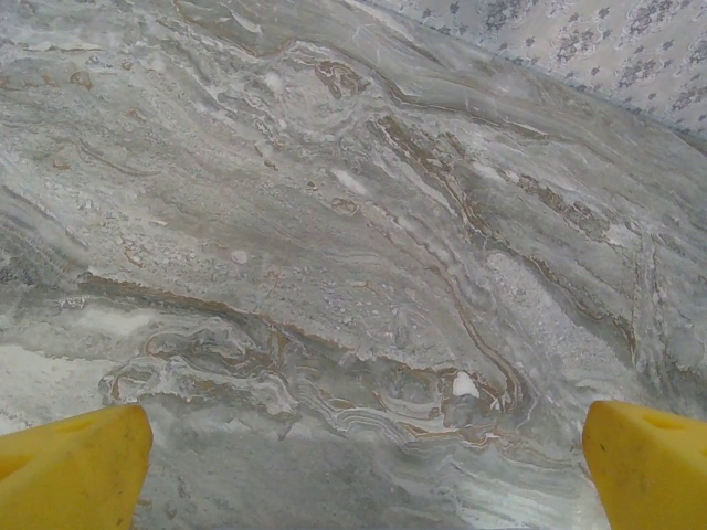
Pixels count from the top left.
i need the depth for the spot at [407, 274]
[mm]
332 millimeters
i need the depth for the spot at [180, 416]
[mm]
230 millimeters
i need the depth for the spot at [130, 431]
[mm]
87 millimeters
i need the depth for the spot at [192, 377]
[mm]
242 millimeters
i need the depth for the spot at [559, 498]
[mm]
297 millimeters
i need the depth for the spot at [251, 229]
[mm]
297 millimeters
